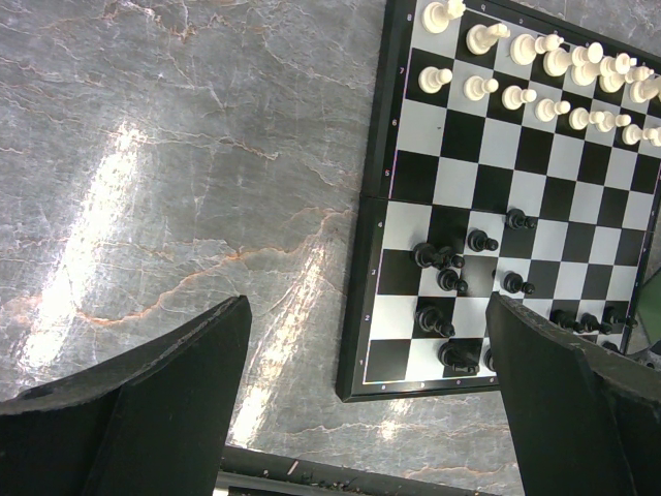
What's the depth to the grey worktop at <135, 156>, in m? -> 0.256 meters
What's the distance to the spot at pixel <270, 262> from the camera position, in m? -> 0.290 meters
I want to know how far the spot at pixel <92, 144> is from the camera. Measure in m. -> 0.249 meters
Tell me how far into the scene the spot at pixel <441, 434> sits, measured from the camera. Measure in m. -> 0.361 meters
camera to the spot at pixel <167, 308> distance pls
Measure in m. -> 0.277 meters
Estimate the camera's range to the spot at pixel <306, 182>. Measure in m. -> 0.287 meters
